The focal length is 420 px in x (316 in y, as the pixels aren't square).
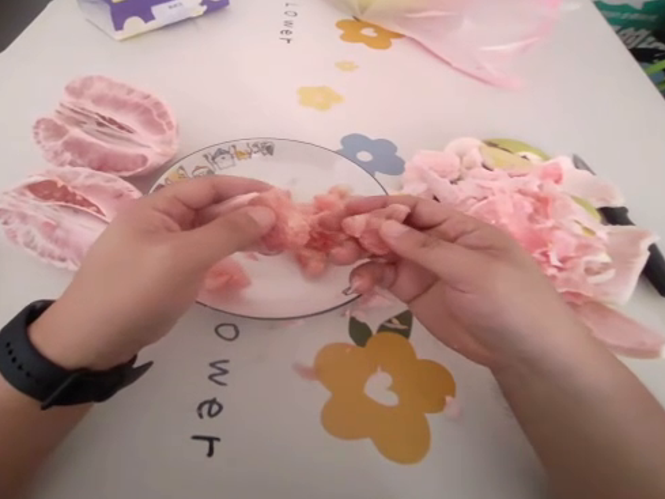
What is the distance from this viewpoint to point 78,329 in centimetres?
19.1

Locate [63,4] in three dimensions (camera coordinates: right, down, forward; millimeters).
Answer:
(-356, -427, 439)

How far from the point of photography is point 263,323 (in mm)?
330

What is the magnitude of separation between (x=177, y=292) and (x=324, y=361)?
0.166 m

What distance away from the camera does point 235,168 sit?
369 millimetres

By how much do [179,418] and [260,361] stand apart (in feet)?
0.218

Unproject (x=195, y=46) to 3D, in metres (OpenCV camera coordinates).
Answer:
(-0.168, -0.332, 0.450)

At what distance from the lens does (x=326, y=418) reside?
31.6 centimetres

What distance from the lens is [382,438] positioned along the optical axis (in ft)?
1.044

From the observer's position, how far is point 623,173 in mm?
468

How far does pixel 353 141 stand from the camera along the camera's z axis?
424 mm

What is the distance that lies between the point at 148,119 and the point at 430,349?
0.322m

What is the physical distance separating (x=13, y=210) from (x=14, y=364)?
0.165m

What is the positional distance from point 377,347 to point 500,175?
20.5 cm

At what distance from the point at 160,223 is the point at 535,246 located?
0.857ft

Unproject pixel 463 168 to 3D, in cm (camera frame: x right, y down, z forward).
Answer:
(11.2, -9.5, 37.4)

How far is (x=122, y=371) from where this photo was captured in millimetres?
219

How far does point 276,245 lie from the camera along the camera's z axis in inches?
9.30
